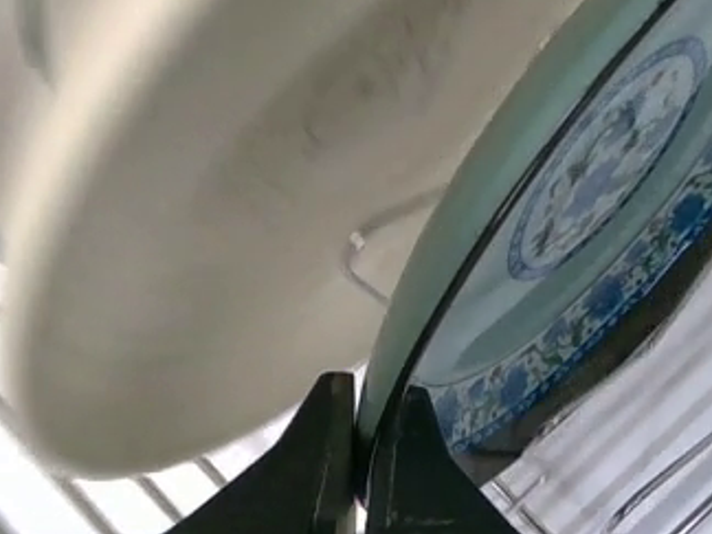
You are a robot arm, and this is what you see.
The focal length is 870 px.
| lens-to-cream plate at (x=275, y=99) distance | 0.156 m |
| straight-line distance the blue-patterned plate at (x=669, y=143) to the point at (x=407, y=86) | 0.058 m |
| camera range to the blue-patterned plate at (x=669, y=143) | 0.176 m |
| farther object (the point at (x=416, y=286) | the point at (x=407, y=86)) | the point at (x=407, y=86) |
